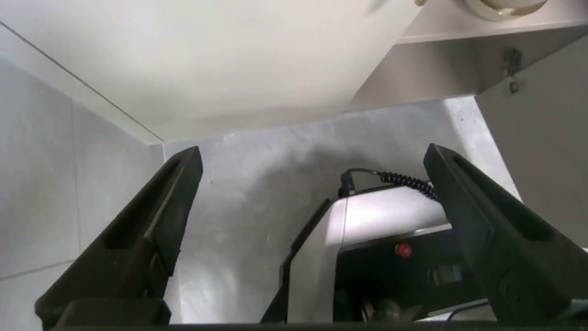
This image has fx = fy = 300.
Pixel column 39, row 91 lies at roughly thirty-two centimetres from the camera.
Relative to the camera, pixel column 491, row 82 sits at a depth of seventy-one centimetres.
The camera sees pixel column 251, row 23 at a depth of twenty-nine centimetres.
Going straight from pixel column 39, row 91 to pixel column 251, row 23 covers twenty-four centimetres.
